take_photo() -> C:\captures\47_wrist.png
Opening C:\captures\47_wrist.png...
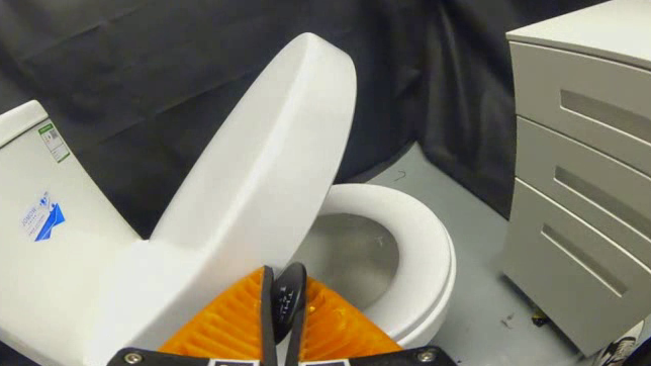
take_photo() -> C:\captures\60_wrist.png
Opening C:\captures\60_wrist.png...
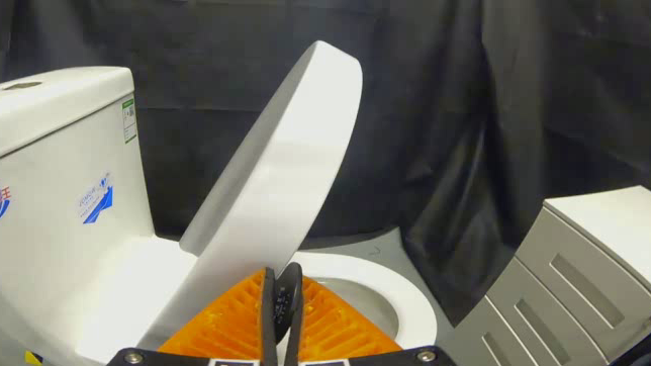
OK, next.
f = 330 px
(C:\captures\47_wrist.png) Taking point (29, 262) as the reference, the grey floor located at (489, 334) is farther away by twenty-seven centimetres.
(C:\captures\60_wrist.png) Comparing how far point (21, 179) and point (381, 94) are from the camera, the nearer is point (21, 179).
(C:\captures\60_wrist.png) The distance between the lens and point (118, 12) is seventy-two centimetres.
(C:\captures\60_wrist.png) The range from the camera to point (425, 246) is one hundred twenty-one centimetres.
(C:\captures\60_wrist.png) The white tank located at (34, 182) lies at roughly eighteen centimetres from the camera.
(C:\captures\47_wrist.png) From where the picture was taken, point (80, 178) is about thirty-five centimetres away.
